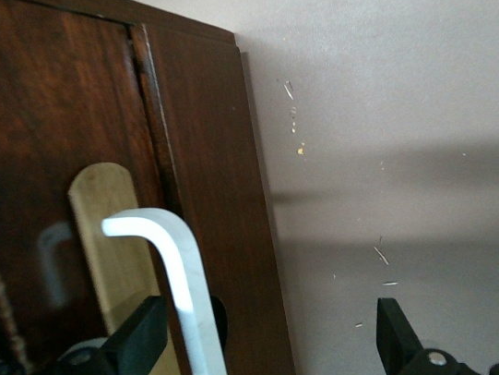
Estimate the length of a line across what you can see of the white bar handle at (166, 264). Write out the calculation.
Real size ≈ 7.2 cm
Edges: (133, 209), (224, 361)
Apparent size = √((224 − 133)² + (361 − 209)²) = 177 px
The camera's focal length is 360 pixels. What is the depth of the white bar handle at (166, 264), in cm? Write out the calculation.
Distance from the camera = focal length × real size / apparent size = 360 × 7.2 / 177 = 14.6 cm
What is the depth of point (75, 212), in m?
0.132
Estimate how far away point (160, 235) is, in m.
0.134
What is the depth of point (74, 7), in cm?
13.9
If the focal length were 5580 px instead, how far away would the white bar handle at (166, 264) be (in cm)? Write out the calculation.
Distance from the camera = focal length × real size / apparent size = 5580 × 7.2 / 177 = 227.0 cm
